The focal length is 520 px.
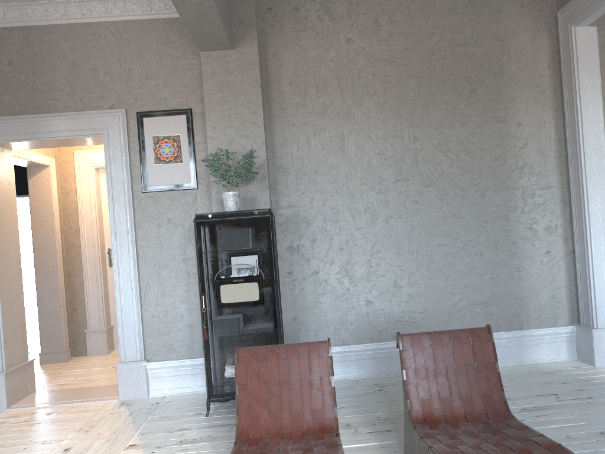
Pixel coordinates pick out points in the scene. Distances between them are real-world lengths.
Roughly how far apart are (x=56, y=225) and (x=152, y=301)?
2267 mm

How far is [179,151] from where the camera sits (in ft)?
14.4

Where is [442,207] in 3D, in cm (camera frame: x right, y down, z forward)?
(100, -16, 449)

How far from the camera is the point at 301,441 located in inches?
96.8

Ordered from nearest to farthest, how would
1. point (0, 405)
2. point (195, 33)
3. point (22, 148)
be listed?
point (195, 33)
point (0, 405)
point (22, 148)

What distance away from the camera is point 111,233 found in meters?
4.34

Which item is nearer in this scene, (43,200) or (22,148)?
(22,148)

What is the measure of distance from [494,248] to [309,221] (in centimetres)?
161

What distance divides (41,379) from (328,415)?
3.89 metres

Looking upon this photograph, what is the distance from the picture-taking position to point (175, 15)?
4.38 meters

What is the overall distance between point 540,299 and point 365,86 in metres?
2.38

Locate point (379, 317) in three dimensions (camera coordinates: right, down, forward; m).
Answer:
(0.46, 0.77, 4.46)

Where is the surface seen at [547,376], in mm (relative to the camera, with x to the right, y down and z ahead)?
(1739, 1169, 4084)

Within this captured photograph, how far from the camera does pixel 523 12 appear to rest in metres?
4.52

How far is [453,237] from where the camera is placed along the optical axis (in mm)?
4491

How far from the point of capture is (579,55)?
4252 mm

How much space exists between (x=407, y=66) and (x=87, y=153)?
12.7ft

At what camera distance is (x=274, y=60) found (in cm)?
442

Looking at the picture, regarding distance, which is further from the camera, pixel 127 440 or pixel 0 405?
pixel 0 405

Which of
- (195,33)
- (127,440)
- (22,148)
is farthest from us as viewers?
(22,148)

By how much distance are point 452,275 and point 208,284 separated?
6.75 feet

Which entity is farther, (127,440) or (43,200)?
(43,200)

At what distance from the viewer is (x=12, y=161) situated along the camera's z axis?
4663mm
